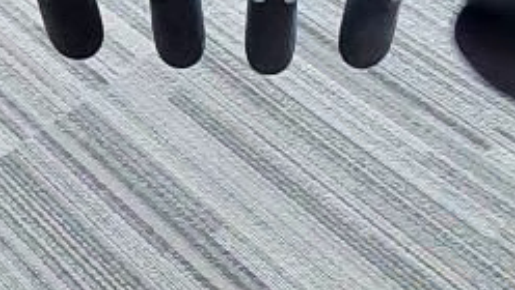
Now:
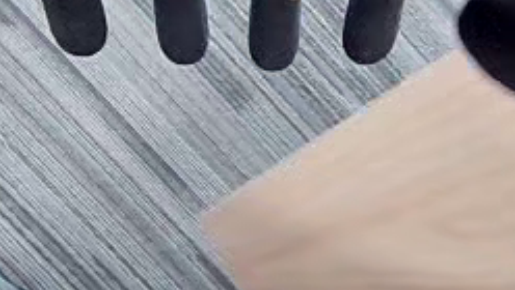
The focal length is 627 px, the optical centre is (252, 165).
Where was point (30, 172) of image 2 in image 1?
out of view
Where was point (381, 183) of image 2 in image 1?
out of view
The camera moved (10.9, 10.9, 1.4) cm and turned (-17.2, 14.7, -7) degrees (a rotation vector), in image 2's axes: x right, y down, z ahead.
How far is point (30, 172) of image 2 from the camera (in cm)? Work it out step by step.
Match in image 1: out of view, so can't triangulate
Depth ≈ 59.0 cm
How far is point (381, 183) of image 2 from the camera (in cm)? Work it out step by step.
Match in image 1: out of view, so can't triangulate
Depth ≈ 32.1 cm
